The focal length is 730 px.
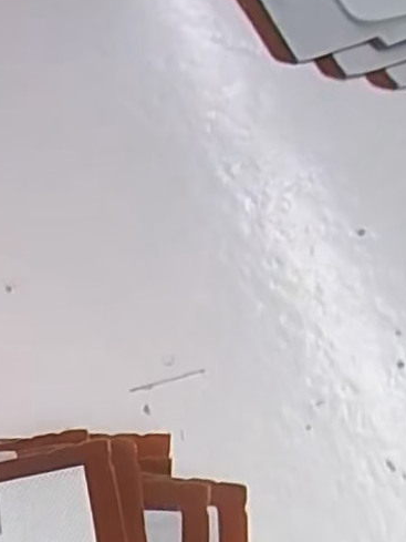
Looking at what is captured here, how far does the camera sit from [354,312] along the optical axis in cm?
29.8

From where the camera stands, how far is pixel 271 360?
286mm

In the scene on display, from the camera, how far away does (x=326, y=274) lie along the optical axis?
0.308 metres

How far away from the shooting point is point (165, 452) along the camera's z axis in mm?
259

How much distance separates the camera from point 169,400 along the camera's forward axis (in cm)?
27.5

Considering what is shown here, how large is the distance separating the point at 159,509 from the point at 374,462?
79 millimetres

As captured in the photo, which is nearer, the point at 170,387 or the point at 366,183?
the point at 170,387

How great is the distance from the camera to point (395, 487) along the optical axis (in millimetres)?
259

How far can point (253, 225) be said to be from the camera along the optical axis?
32.2 centimetres

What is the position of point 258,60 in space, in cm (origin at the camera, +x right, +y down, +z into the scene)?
(2.7, -10.6, 38.1)

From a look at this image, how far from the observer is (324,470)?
0.859ft

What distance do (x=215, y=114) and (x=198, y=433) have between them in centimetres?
16.7

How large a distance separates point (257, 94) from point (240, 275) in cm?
10.8

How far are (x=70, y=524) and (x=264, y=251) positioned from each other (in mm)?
140

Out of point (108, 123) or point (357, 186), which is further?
point (108, 123)

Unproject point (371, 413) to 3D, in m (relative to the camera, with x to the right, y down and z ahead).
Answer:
(0.062, 0.053, 0.275)

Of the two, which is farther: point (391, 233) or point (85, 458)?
point (391, 233)

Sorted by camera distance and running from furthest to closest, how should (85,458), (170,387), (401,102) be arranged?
(401,102) → (170,387) → (85,458)

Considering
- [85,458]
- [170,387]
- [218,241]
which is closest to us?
[85,458]

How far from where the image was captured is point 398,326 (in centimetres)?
29.3

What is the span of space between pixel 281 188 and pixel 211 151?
4.0 centimetres

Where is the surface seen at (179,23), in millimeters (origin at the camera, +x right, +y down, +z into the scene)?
(-13, -131, 400)

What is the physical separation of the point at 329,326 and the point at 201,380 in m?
0.056
